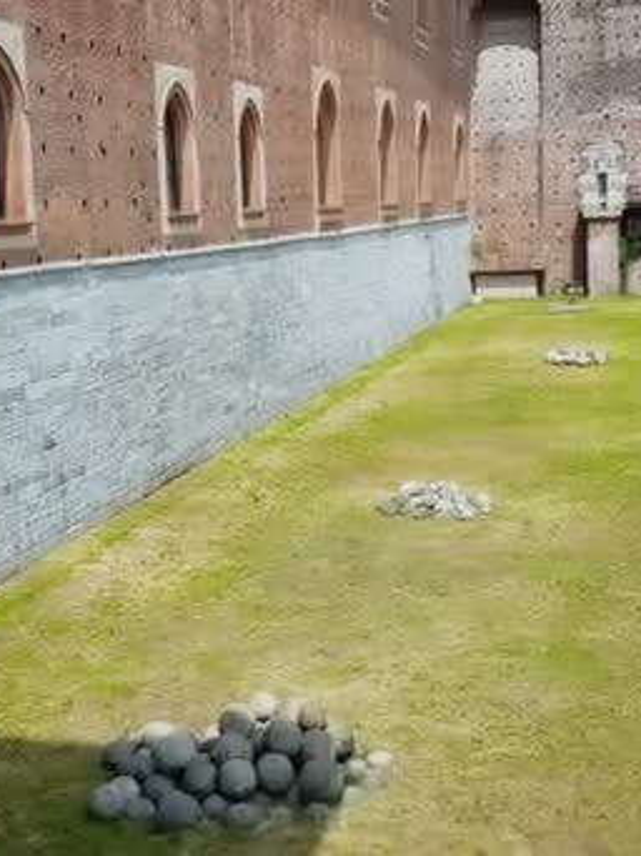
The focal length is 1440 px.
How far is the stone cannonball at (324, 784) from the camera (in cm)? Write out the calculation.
Edges: (296, 781), (344, 781)
Actual span ≈ 26.5 cm
Span in pixels = 344 − 296 = 48 px
Distance from the camera = focal length × actual span / span in pixels = 1440 × 26.5 / 48 = 795.0 cm
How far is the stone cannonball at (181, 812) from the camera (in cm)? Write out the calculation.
Edges: (154, 810), (202, 810)
Actual span ≈ 26.3 cm
Span in pixels = 202 − 154 = 48 px
Distance from the camera = focal length × actual span / span in pixels = 1440 × 26.3 / 48 = 789.0 cm
